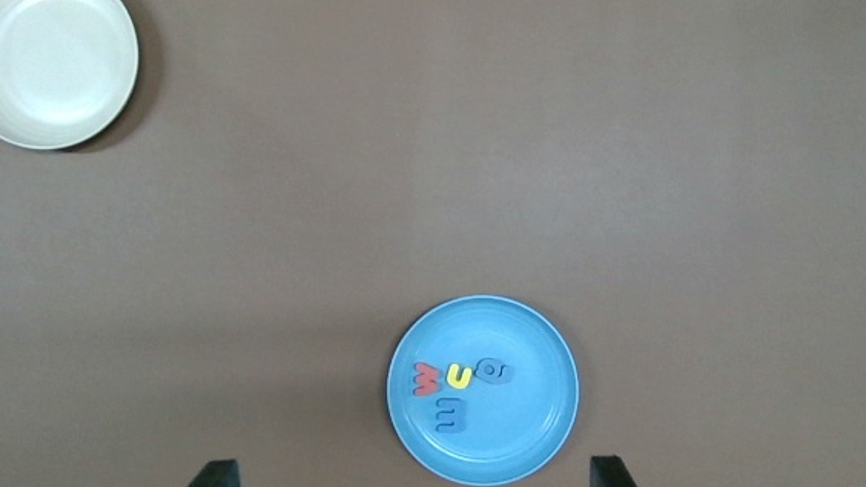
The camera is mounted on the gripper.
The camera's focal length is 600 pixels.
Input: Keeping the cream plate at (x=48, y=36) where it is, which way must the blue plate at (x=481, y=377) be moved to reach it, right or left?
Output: left
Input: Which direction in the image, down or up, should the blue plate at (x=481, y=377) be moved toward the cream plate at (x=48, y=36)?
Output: up
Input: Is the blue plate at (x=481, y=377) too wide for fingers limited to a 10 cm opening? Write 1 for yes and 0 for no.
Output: 1
